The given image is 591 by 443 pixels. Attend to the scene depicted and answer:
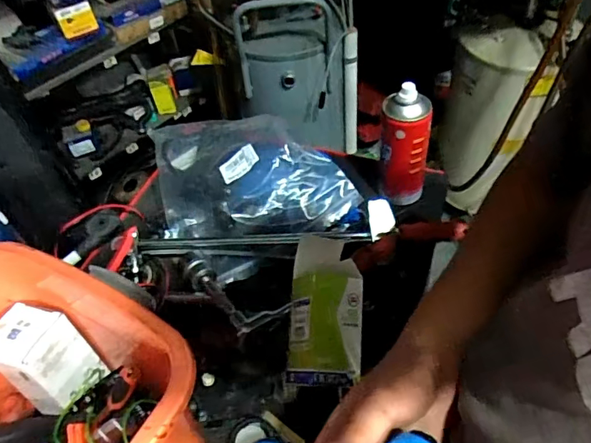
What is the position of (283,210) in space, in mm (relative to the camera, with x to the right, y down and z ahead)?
(-15, -15, 670)

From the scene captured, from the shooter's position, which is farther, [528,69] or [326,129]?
[326,129]

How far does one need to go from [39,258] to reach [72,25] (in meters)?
1.312

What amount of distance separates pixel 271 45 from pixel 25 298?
118.8cm

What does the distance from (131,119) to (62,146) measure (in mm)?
283

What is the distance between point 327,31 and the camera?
4.805 feet

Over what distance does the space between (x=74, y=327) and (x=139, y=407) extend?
103 millimetres

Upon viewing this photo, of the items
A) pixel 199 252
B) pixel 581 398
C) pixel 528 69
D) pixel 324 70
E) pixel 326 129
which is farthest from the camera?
pixel 326 129

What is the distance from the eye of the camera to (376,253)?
603 mm

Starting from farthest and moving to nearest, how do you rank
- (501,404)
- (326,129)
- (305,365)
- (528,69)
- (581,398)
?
(326,129)
(528,69)
(305,365)
(501,404)
(581,398)

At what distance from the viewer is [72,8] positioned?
55.42 inches

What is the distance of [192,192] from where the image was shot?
69.9cm

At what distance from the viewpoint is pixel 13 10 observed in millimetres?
1411

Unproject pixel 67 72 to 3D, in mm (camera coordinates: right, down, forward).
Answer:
(-760, -497, 1669)

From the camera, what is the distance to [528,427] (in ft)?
0.913

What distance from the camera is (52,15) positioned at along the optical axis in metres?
1.423

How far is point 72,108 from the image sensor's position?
175.6 centimetres

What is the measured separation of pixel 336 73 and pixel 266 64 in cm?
22.7

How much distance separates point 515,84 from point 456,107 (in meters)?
0.170

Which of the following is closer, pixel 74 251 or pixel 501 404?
pixel 501 404

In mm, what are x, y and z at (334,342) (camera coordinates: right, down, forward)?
(41, 124, 502)

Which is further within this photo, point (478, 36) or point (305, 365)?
point (478, 36)

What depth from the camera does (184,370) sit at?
1.175 ft
